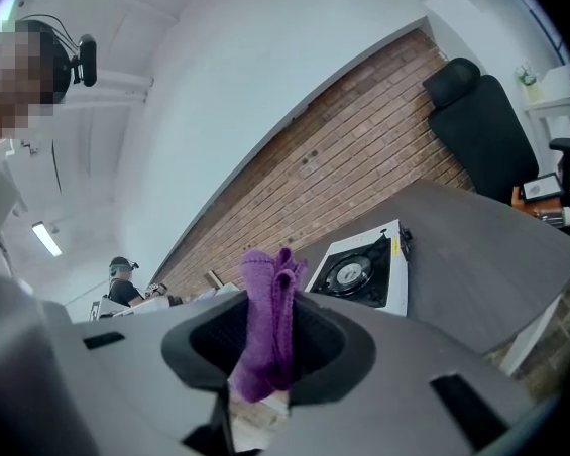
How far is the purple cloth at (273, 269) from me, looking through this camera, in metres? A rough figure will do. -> 0.10 m.
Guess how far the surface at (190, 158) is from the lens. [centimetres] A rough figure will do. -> 93 cm.
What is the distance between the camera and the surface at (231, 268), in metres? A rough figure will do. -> 1.41 m.
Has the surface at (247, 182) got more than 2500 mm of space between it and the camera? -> No.
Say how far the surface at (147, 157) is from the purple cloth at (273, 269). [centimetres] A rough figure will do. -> 183 cm.
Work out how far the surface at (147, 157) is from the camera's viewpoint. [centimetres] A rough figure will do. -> 108 cm.
